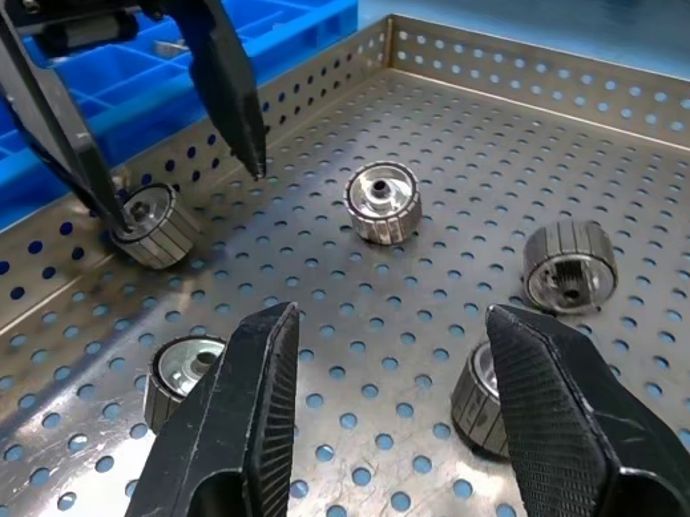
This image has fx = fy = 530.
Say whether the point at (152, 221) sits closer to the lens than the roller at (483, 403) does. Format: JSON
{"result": false}
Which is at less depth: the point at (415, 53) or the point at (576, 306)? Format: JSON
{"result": "point at (576, 306)"}
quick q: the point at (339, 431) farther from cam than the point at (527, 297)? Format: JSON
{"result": false}
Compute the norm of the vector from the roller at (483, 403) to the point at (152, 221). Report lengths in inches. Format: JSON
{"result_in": 6.1}
